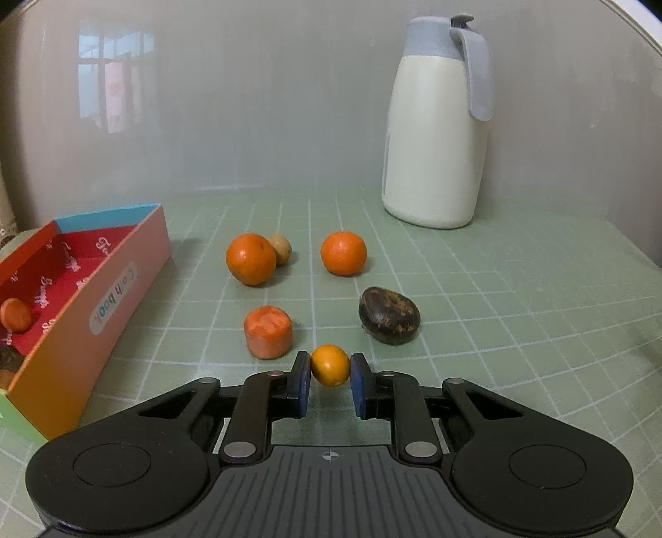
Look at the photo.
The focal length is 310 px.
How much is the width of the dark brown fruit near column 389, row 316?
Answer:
around 4.1 cm
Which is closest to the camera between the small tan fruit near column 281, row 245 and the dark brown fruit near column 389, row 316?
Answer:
the dark brown fruit
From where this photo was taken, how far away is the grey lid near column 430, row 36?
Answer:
around 24.2 cm
